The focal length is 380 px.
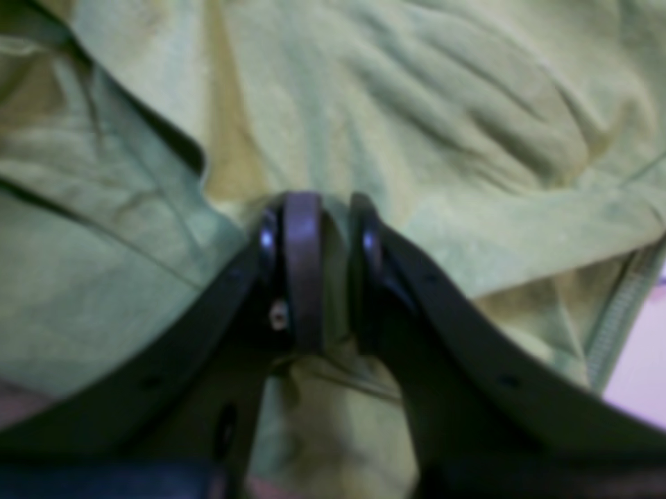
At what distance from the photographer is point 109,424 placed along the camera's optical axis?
0.162 ft

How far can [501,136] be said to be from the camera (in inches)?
4.52

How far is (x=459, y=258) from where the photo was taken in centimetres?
10.9

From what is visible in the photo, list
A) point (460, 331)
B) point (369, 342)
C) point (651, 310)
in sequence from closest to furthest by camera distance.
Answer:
point (460, 331)
point (369, 342)
point (651, 310)

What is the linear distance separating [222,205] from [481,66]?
0.086 meters

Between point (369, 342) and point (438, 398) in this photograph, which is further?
point (369, 342)

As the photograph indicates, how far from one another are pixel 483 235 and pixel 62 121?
12.5 centimetres

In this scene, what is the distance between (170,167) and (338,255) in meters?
0.054

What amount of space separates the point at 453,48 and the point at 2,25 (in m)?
0.129

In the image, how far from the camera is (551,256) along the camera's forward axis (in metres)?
0.109

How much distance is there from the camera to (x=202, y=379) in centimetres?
6.1

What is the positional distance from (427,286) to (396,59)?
7.2 centimetres

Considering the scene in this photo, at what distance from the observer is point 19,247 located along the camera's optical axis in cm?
10.6

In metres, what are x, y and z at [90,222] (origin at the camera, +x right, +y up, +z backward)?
(-0.069, 0.008, -0.108)

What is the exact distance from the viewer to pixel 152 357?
0.063 metres

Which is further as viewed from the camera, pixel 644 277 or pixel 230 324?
pixel 644 277

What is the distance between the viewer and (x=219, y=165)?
108mm

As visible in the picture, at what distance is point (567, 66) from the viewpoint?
0.117 m

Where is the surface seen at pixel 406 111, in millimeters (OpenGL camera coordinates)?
(22, 41, -113)

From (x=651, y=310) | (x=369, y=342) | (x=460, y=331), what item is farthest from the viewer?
(x=651, y=310)

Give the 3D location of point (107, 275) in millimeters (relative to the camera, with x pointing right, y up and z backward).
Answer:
(-64, -7, -108)

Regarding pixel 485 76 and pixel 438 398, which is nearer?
pixel 438 398

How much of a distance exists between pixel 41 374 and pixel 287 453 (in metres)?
0.073
